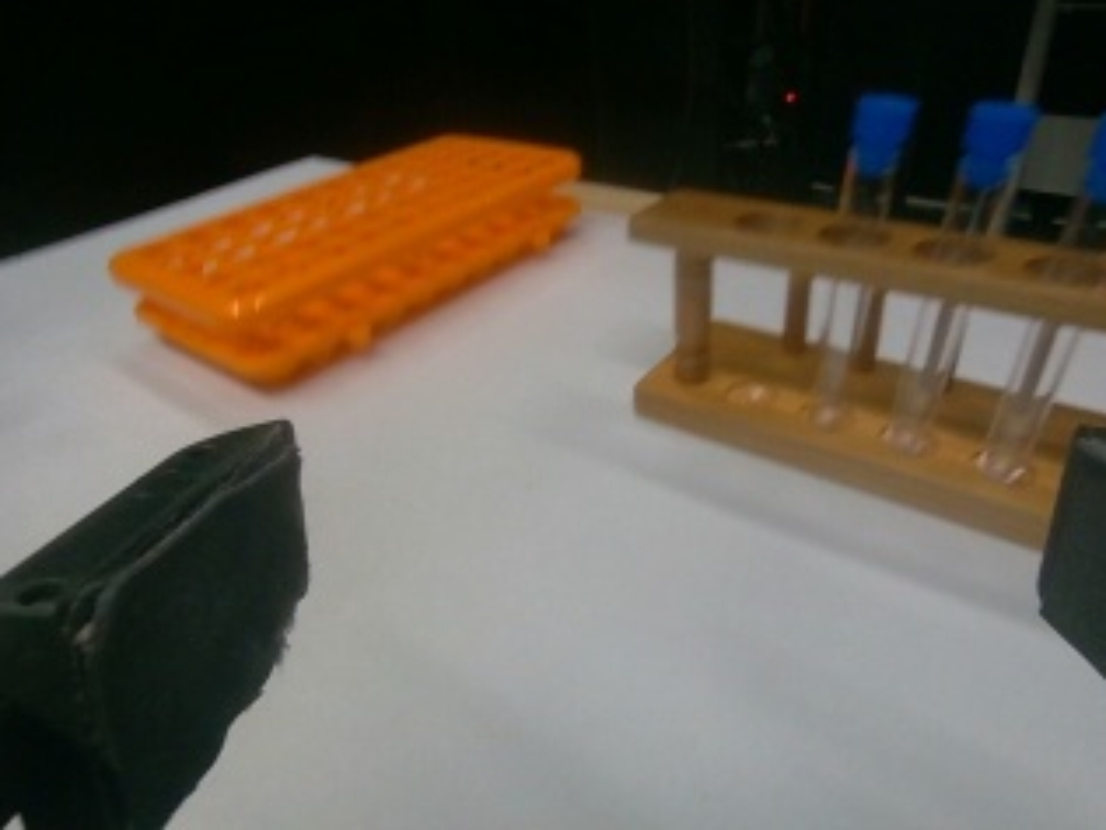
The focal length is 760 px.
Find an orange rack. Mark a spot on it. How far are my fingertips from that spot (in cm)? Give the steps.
Where the fingertips would meet: pixel (653, 453), depth ≈ 11.2 cm
Orange rack: pixel (292, 278), depth ≈ 34.7 cm
Ahead = object depth - fingertip depth = 34.7 - 11.2 = 23.5 cm
Right of the fingertips ≈ -14.6 cm
Down from the fingertips ≈ -6.6 cm
Straight-line distance = sqrt(ahead^2 + right^2 + down^2) = sqrt(23.5^2 + (-14.6)^2 + (-6.6)^2) = 28.4 cm
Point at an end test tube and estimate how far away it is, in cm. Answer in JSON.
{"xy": [887, 110], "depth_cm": 21.8}
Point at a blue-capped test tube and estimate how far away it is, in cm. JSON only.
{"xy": [999, 124], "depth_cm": 20.3}
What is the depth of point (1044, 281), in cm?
20.6
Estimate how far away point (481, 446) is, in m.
0.307
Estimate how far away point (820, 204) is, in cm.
221.7
